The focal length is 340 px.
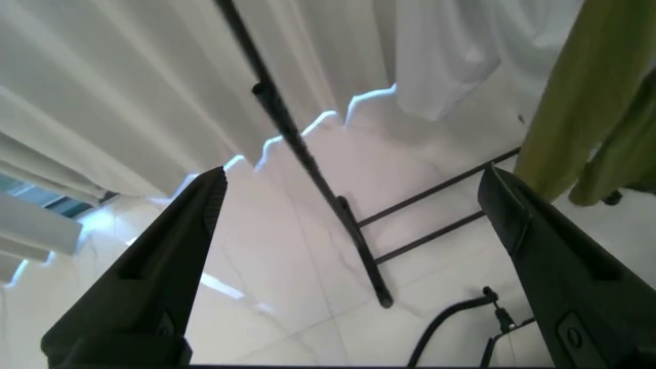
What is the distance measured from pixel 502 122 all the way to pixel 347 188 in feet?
2.00

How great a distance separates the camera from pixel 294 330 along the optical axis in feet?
3.43

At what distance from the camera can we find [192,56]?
3.424ft

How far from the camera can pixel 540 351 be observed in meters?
0.66

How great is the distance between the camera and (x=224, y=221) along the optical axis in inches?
51.85

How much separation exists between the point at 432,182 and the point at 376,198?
7.86 inches

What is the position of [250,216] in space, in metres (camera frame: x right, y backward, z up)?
(-0.297, -1.303, -0.120)

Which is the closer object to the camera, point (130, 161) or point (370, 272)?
point (370, 272)

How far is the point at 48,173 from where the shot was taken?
4.088 feet

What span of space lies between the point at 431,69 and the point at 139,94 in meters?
0.90

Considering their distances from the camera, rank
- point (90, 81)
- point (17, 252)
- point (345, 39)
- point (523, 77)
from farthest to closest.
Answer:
point (17, 252)
point (345, 39)
point (90, 81)
point (523, 77)

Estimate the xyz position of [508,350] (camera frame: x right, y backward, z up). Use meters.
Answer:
(0.379, -0.687, -0.342)

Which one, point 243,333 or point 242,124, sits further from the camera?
point 242,124

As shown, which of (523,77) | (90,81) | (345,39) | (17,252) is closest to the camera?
(523,77)

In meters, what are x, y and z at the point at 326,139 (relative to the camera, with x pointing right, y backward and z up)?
(-0.001, -1.388, 0.192)

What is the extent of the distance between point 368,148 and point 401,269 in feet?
1.62

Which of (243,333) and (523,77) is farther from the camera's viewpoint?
(243,333)

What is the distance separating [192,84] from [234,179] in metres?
0.45

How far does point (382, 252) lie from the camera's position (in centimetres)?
109.0

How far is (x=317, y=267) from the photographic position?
3.703 ft

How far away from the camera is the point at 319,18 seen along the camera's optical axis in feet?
3.55

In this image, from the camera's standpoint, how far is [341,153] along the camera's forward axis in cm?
133.5

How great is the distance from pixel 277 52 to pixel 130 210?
0.98 m
